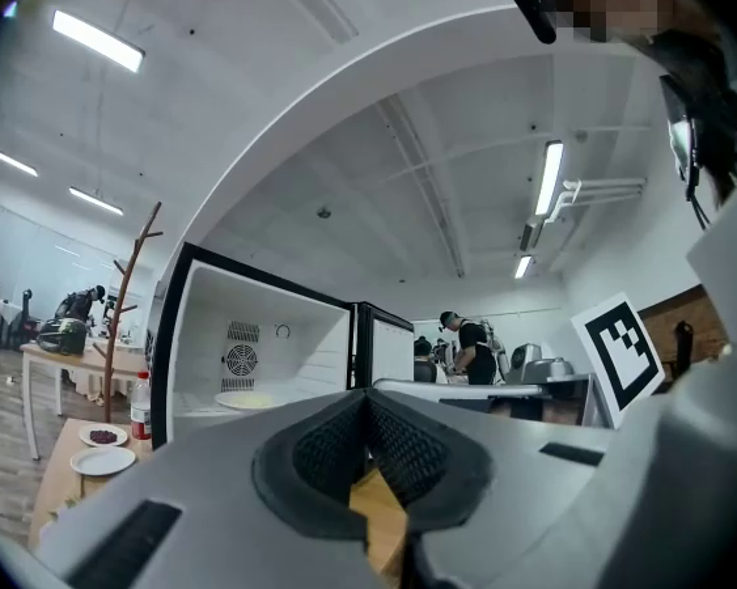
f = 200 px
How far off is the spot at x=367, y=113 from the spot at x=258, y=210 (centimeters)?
238.5
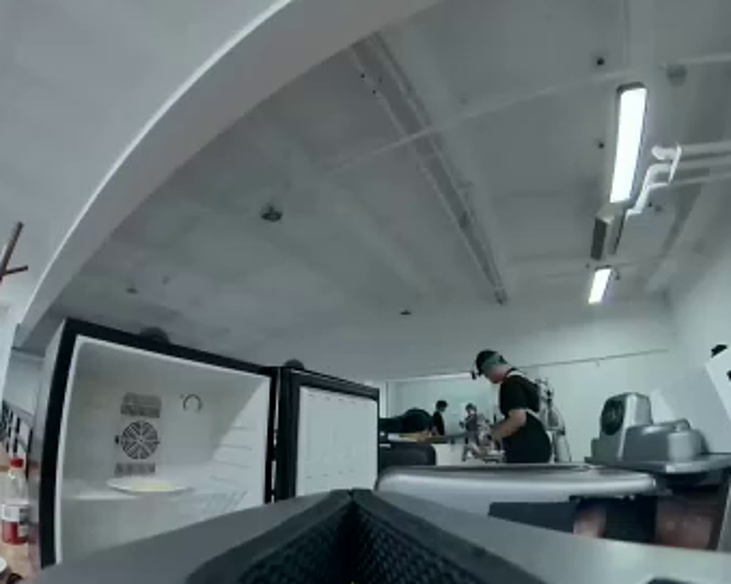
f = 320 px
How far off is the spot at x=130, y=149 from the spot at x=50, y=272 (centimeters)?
168.2
